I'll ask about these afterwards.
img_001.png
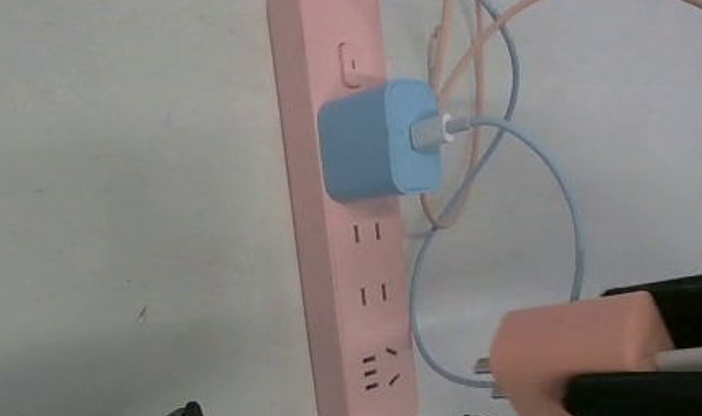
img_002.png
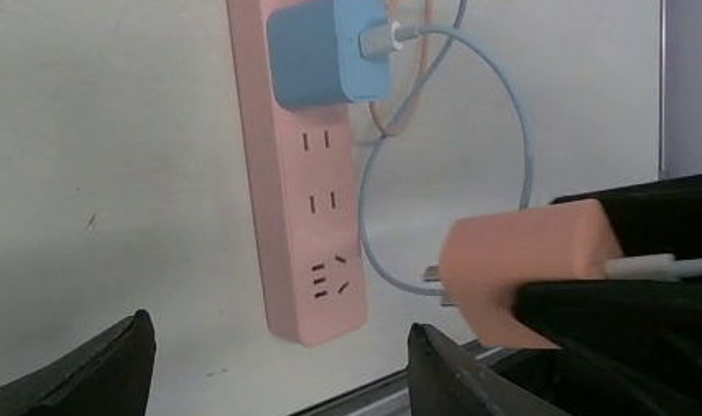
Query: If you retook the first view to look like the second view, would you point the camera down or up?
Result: Down
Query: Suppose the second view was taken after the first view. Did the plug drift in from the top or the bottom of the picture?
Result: The bottom
